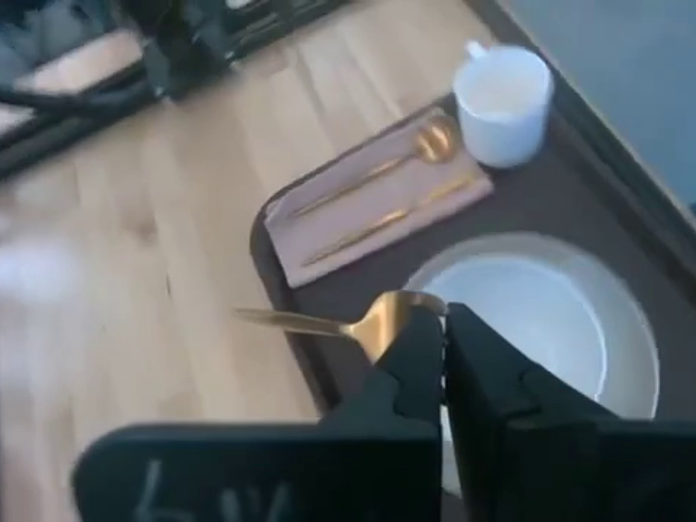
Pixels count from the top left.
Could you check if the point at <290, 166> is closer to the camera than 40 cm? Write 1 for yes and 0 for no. 0
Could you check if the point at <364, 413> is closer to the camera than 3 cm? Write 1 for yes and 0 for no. 0
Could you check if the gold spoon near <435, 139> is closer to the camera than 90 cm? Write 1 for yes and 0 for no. 1
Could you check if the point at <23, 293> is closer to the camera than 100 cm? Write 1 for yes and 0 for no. 1
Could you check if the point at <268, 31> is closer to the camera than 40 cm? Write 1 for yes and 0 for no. 0
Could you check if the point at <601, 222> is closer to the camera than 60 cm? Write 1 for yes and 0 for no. 1
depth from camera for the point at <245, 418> 46 cm
